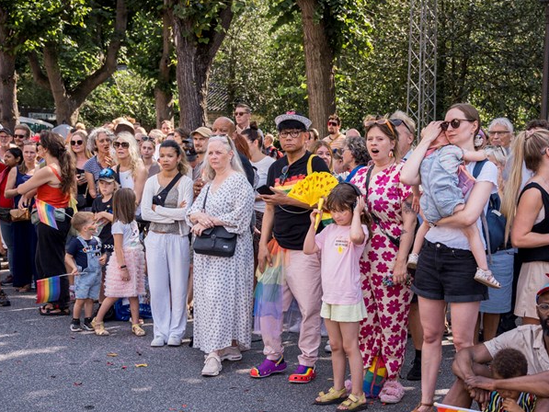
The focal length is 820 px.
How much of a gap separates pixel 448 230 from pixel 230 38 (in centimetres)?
3237

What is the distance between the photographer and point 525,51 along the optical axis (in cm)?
2307

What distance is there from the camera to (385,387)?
234 inches

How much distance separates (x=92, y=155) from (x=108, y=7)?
55.9ft

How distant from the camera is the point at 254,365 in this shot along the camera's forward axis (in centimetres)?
716

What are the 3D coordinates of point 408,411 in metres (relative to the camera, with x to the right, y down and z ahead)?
(0.94, 1.45, 5.71)

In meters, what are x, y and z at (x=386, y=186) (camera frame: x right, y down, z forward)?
(0.80, -0.14, 5.82)

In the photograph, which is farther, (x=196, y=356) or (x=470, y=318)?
(x=196, y=356)

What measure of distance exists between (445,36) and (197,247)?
1777 cm

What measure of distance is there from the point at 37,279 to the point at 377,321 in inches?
209

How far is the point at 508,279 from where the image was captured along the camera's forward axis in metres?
5.95

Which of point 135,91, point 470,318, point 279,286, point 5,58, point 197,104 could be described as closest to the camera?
point 470,318

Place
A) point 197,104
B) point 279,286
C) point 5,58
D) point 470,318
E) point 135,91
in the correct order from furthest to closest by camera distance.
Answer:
point 135,91
point 5,58
point 197,104
point 279,286
point 470,318

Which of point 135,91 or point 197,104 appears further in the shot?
point 135,91

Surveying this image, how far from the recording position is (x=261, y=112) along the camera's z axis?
116 feet

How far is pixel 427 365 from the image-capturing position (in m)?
5.35

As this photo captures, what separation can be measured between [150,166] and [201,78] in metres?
4.13

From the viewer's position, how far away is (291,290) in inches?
262

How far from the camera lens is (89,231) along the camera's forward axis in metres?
8.70

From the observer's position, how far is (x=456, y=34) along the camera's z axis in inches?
912

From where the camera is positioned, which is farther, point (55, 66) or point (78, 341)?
point (55, 66)

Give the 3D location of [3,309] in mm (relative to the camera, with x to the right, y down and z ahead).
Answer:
(-3024, 1162, 9491)

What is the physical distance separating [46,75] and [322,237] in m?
23.8
